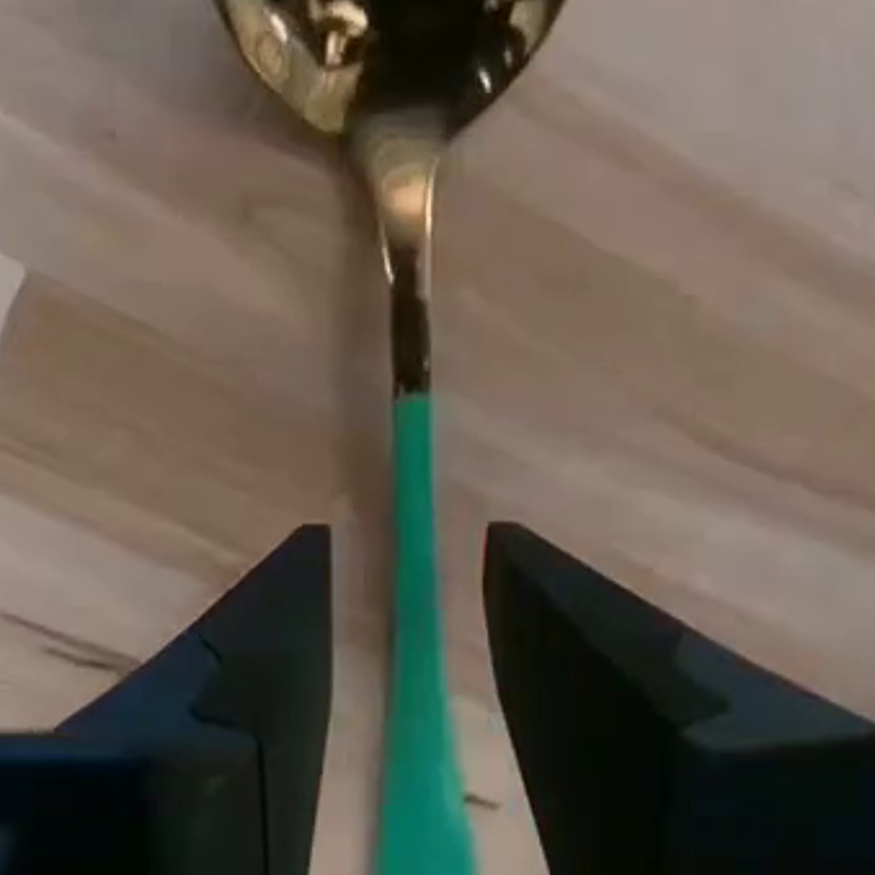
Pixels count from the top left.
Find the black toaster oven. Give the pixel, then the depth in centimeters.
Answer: I can't see the black toaster oven here.
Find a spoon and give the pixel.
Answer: (396, 256)
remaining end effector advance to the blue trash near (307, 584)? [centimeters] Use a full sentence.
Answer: I can't spot any blue trash.
